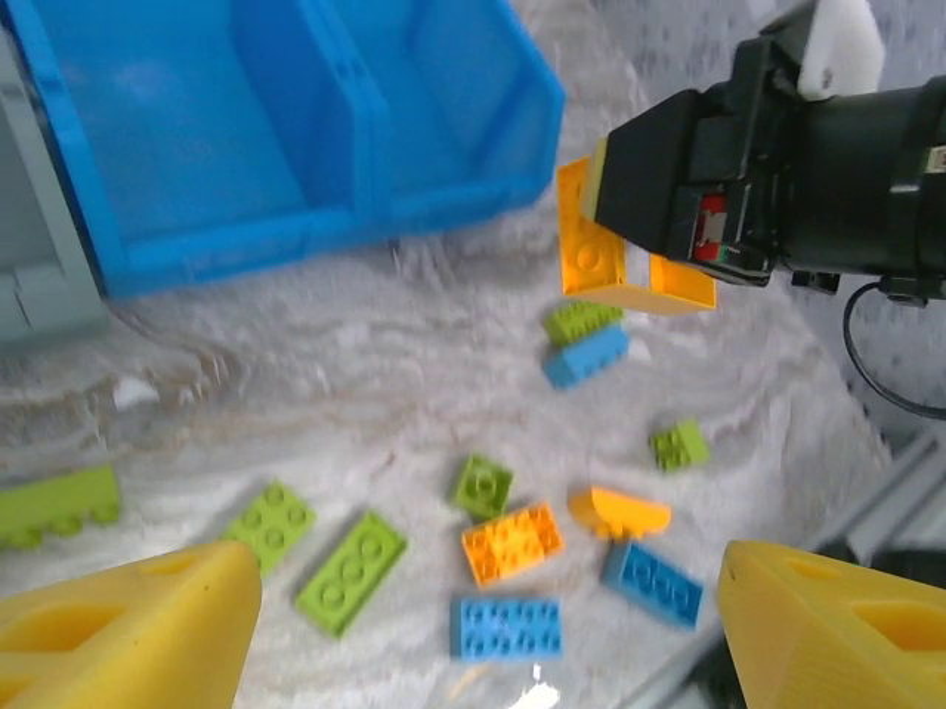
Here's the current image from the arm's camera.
If this camera image were flipped horizontally once, which side of the lime brick located at 351,570 would the blue brick located at 507,627 be on: right or left? -> Left
Mirror the photo across its vertical centre line. From the blue brick located at 507,627, which way is the lime brick located at 351,570 now, right or left? -> Right
